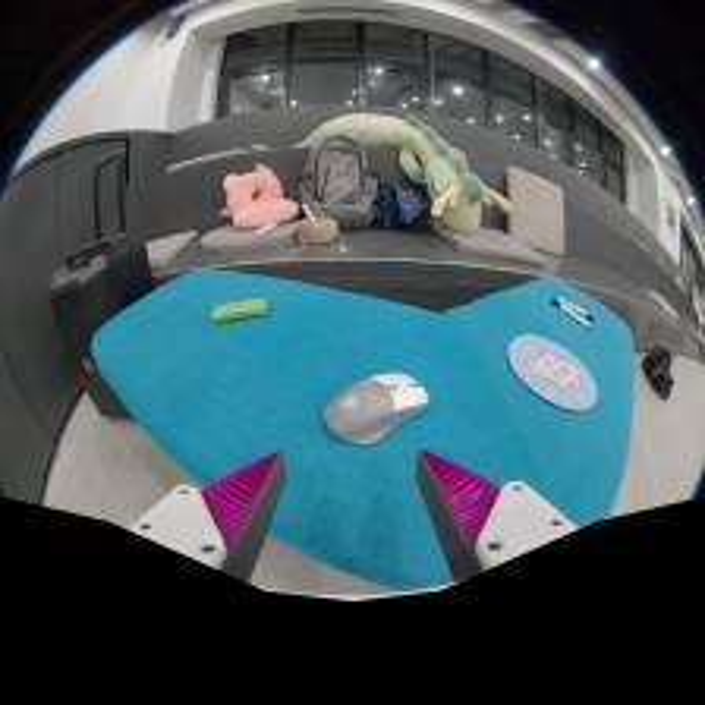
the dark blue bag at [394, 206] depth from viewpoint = 1067 mm
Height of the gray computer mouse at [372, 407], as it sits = 37 mm
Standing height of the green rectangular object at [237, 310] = 23 mm
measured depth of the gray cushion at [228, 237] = 902 mm
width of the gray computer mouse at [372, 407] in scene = 59 mm
